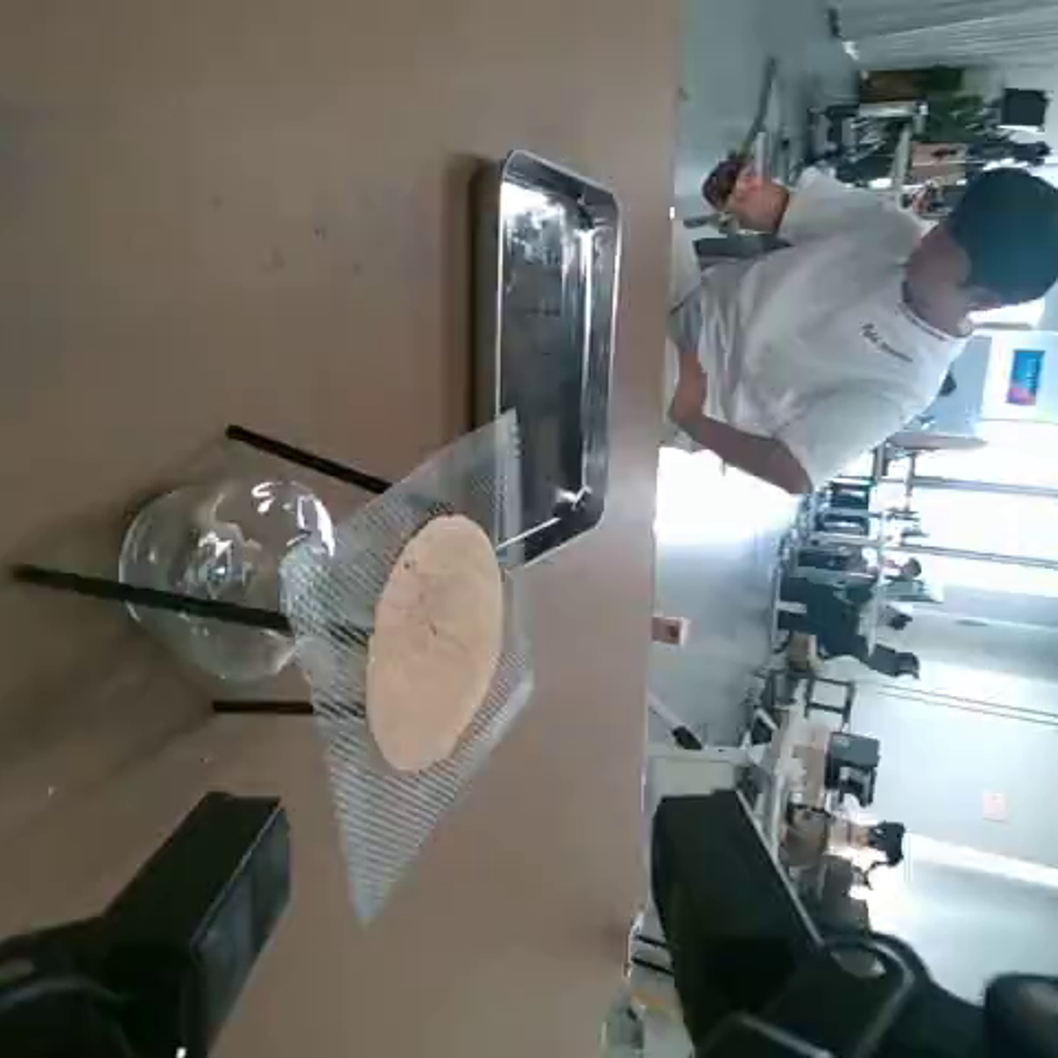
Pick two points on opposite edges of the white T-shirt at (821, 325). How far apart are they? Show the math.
True size ≈ 41.7 cm
Edges: (757, 261), (911, 415)
Size in the image = √((911 - 757)² + (415 - 261)²) = 218 px
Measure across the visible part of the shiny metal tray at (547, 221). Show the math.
True size ≈ 26.8 cm
Edges: (542, 552), (548, 162)
Size in the image = √((548 - 542)² + (552 - 162)²) = 390 px
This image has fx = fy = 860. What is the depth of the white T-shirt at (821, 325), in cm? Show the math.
Distance = focal length × true size / size in the image = 860 × 41.7 / 218 = 164.5 cm
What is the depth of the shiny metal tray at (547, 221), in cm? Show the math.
Distance = focal length × true size / size in the image = 860 × 26.8 / 390 = 59.1 cm
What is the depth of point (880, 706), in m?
5.70
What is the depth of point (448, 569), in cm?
27.2
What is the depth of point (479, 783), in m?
0.61
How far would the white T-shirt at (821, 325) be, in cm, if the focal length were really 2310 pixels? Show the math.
Distance = focal length × true size / size in the image = 2310 × 41.7 / 218 = 441.9 cm
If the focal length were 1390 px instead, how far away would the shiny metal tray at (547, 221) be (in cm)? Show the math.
Distance = focal length × true size / size in the image = 1390 × 26.8 / 390 = 95.5 cm
